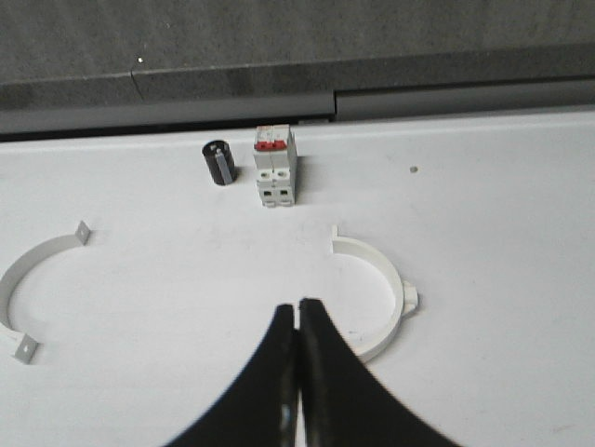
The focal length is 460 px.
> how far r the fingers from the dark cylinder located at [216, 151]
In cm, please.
39.8 cm
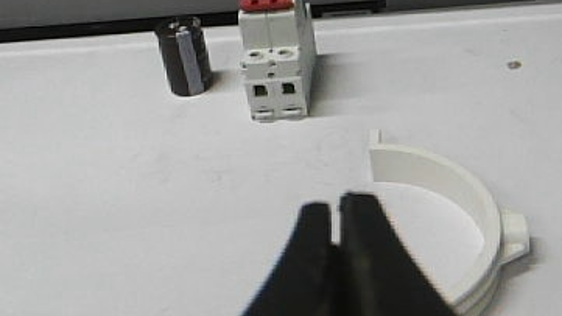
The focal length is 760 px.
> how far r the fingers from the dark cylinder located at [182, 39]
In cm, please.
38.6 cm
